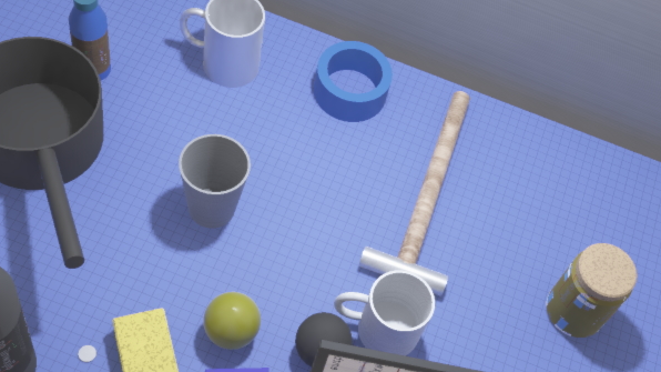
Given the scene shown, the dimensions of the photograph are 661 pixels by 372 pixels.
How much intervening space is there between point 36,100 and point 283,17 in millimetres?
389

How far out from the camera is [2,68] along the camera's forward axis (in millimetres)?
1305

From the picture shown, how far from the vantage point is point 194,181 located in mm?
1279

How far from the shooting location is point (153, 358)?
1.153 metres

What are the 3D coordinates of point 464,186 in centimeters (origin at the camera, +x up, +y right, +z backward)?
(0.0, 18.0, -136.7)

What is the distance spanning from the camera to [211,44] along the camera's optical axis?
134.0 cm

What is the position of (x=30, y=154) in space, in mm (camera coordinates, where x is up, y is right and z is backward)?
(37, -353, -1206)

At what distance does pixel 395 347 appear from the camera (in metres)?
1.192

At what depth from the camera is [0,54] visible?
128.4 centimetres

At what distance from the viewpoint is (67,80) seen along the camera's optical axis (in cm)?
134.4

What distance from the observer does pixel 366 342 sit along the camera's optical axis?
1.218 m

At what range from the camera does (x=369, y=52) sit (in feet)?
4.598

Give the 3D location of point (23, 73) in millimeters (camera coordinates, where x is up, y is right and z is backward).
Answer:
(146, -399, -1333)
